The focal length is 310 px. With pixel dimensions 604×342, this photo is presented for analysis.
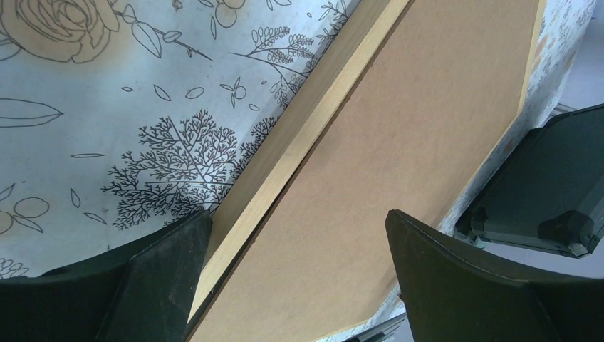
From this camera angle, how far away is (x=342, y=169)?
192mm

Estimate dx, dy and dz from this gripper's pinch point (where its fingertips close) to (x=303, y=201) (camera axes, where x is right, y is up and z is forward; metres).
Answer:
(0.002, 0.002, 0.030)

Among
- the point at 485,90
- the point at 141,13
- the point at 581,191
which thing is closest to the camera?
the point at 141,13

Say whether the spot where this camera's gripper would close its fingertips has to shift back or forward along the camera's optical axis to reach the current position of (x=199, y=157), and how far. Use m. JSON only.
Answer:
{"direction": "back", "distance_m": 0.018}

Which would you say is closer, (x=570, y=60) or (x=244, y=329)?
(x=244, y=329)

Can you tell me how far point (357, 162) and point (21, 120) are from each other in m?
0.162

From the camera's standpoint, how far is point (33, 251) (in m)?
0.104

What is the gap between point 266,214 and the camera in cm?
16.5

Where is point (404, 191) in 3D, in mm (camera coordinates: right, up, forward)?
(97, -16, 293)

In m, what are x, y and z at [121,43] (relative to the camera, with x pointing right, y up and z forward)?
(-0.055, 0.039, 0.091)

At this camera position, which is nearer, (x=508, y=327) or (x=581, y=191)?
(x=508, y=327)

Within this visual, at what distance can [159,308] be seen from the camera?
0.313ft

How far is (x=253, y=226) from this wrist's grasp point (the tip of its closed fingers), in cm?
2.5

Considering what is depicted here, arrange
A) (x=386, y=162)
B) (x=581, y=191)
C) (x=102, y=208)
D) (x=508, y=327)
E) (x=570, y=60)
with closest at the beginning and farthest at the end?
(x=508, y=327)
(x=102, y=208)
(x=386, y=162)
(x=581, y=191)
(x=570, y=60)

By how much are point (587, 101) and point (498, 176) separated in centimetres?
35.1

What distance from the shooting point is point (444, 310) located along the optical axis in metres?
0.090

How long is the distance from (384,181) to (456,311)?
0.169 meters

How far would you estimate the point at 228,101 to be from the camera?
0.127 m

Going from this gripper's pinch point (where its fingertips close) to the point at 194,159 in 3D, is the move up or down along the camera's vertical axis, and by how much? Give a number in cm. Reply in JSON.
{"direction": "up", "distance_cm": 2.5}

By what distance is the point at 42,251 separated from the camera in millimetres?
106

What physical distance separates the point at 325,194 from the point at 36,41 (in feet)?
0.488

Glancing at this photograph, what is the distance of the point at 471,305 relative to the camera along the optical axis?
0.247 feet

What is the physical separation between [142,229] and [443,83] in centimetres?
22.3

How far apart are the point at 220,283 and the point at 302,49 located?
5.03 inches

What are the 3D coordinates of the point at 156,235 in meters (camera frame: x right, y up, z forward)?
(-0.050, -0.021, 0.104)

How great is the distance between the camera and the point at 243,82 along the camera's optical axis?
0.127 m
